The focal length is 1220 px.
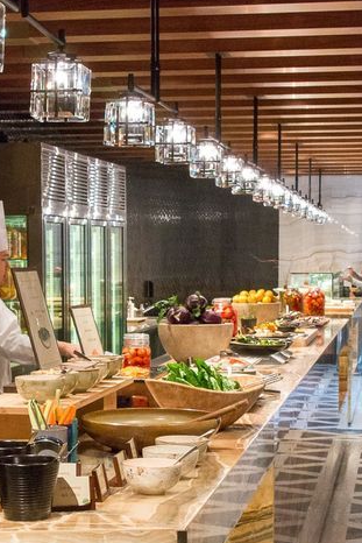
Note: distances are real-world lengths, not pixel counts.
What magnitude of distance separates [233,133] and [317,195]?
8579 millimetres

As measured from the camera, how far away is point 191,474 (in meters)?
2.86

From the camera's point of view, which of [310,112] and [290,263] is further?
[290,263]

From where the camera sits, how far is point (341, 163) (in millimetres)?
16581

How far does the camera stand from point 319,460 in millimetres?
6797

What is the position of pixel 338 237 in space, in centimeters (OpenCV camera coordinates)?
(250, -54, 1963)

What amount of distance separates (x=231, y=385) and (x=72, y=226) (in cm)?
599

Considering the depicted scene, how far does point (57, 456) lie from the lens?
2.41m

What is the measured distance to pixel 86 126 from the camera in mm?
11035

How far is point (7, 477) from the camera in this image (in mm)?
2334

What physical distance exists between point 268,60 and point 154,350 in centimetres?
596

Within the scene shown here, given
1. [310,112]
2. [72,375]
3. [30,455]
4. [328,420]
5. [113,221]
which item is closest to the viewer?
[30,455]

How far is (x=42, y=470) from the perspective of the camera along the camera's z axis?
2340 mm

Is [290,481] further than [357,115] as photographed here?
No

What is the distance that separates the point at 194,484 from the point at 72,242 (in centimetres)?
738

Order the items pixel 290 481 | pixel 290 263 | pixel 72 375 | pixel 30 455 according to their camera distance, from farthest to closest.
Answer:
pixel 290 263 → pixel 290 481 → pixel 72 375 → pixel 30 455

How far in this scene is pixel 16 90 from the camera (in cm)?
844

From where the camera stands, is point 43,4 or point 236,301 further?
point 236,301

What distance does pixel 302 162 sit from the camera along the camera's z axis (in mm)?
16572

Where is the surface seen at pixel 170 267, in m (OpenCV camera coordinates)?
(-0.14, -0.05, 16.42)

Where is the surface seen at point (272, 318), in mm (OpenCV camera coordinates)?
(802, 414, 10707)

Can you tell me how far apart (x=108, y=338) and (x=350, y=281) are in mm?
7100

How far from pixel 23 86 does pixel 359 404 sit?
7452 millimetres
